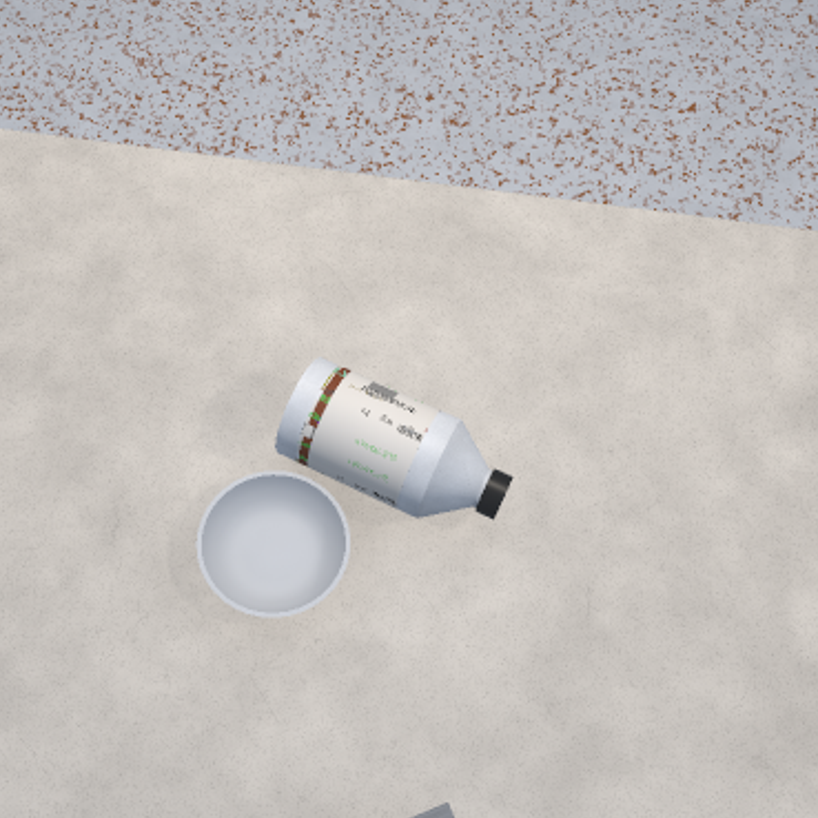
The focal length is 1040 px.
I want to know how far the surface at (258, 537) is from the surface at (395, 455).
4.3 inches
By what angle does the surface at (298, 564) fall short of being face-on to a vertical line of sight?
1°
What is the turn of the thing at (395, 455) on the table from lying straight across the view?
25°
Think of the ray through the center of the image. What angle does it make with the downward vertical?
27°
